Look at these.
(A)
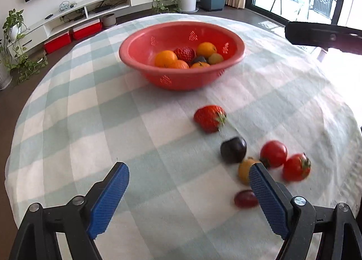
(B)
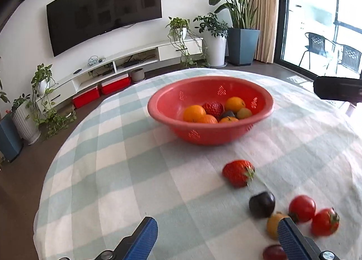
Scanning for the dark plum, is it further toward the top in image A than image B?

Yes

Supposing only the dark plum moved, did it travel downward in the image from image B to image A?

No

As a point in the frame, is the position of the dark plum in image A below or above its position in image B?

Above

